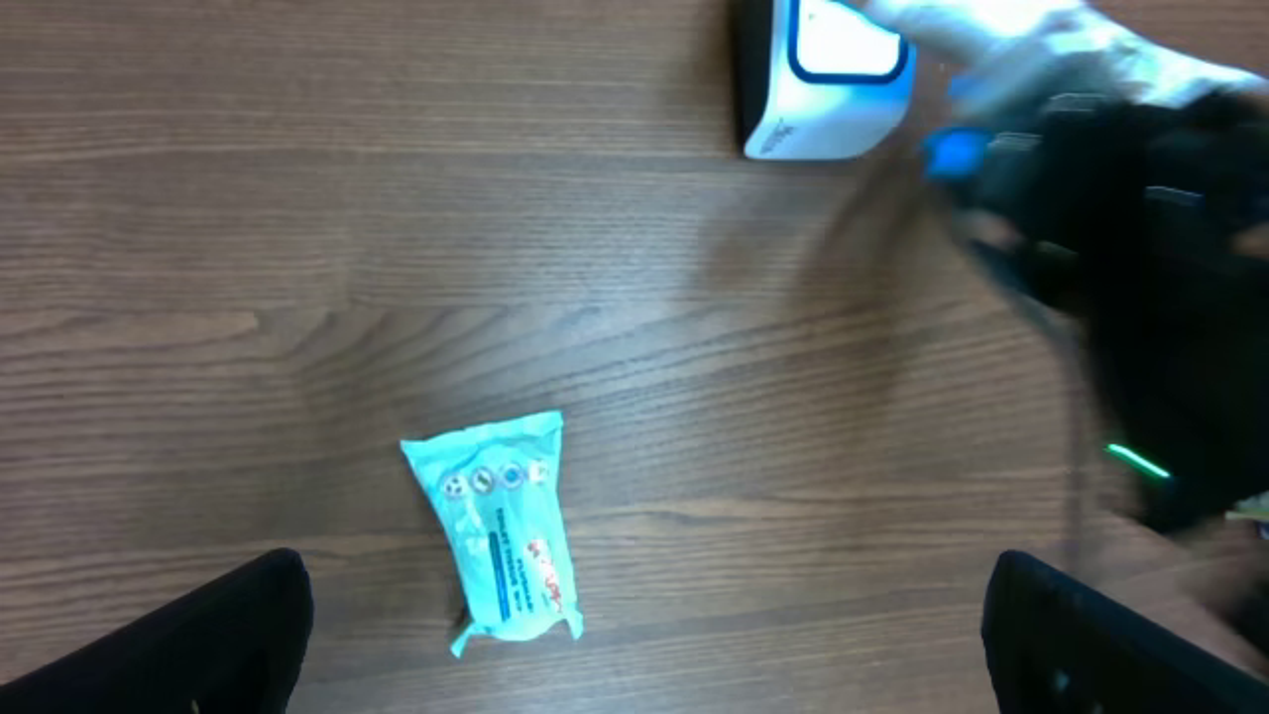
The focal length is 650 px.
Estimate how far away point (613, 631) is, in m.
0.382
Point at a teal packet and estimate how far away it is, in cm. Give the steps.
Pixel: (506, 526)
Edges: (481, 425), (516, 641)
Size in the image = √((516 − 481)² + (641 − 425)²) = 219 px
Actual size ≈ 11.8 cm
Distance = focal length × actual size / size in the image = 650 × 11.8 / 219 = 35.0 cm
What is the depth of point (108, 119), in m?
0.336
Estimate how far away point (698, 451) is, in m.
0.397
